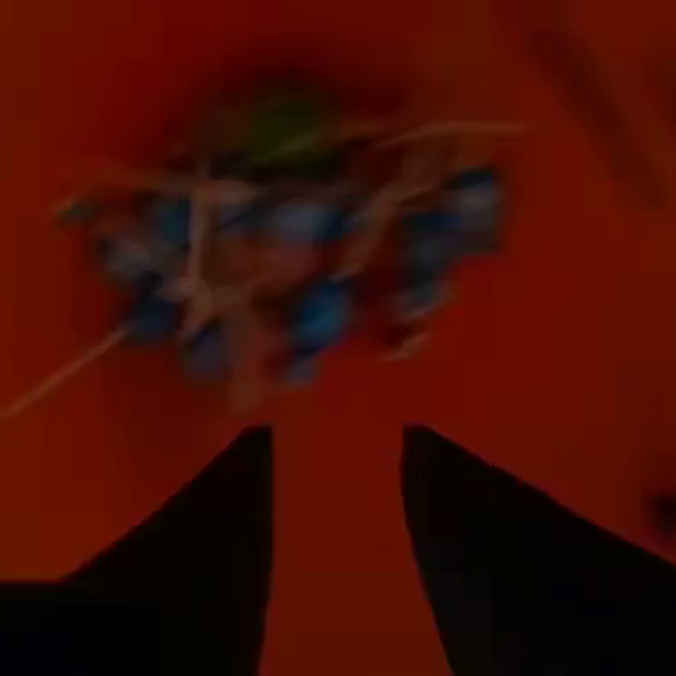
the lollipops at (282, 245) L-R distance from jaws:
Left: 1.2 cm
gripper advance needed to reach the lollipops at (282, 245):
9.2 cm
hand-cam up/down offset from the tool axis to the lollipops at (282, 245):
Up: 2.0 cm
